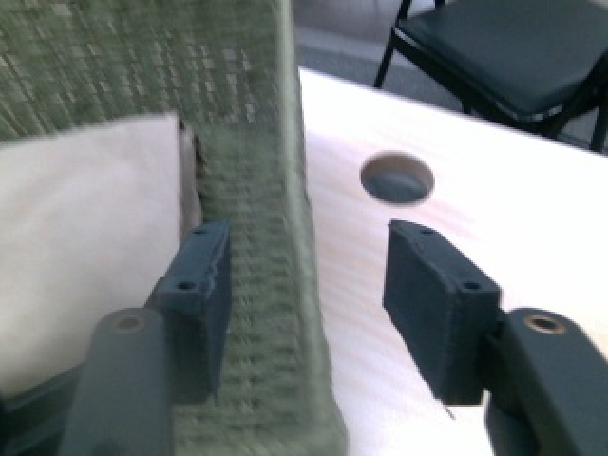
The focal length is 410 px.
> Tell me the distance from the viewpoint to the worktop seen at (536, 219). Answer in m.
About 0.268 m
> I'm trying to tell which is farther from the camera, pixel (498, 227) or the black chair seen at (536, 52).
The black chair seen at (536, 52)
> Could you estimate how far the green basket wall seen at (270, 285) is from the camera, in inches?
About 9.4 in
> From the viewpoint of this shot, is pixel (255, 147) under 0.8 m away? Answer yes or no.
Yes
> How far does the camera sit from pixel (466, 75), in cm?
About 78.2 cm
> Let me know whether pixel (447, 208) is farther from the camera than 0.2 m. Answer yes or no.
Yes
